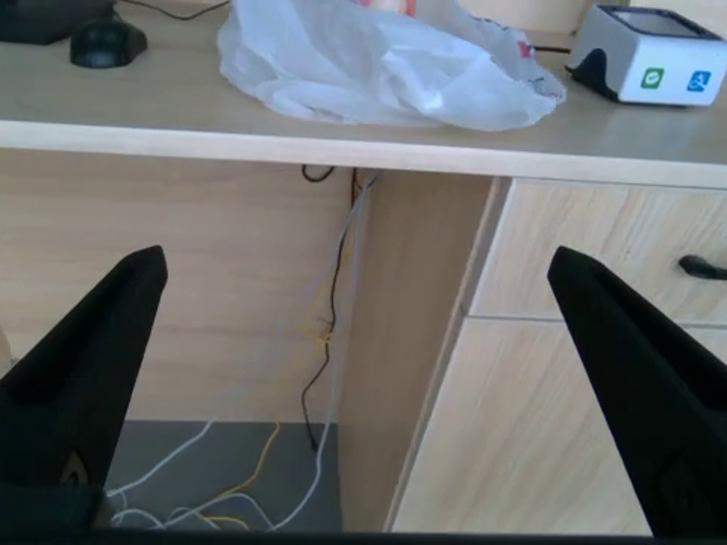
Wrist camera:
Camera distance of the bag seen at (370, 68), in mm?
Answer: 302 mm
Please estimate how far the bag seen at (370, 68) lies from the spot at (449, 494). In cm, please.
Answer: 52.0 cm
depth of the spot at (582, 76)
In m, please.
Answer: 0.525 m
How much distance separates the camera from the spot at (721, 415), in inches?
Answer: 3.2 in
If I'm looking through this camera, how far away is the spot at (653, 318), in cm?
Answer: 10.5 cm
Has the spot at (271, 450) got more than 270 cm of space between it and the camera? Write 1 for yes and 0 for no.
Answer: 0
